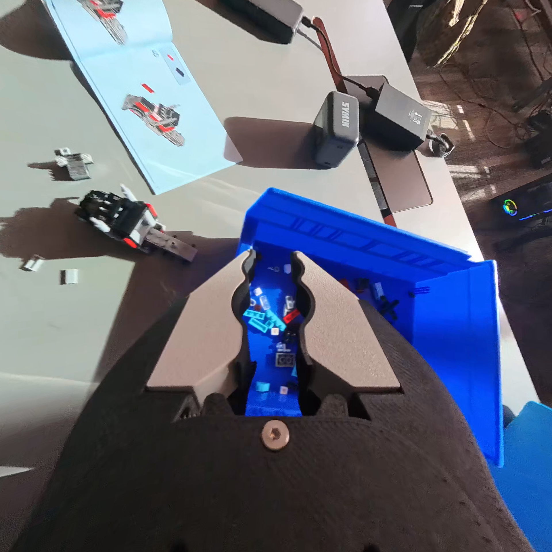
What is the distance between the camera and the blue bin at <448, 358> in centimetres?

Approximately 29 cm

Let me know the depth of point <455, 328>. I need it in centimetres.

Approximately 29 cm

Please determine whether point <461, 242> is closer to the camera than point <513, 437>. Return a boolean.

False

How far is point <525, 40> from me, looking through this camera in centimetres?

Approximately 218 cm

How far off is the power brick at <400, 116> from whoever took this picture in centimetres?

Approximately 38 cm

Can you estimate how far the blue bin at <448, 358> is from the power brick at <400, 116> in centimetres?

Approximately 38 cm

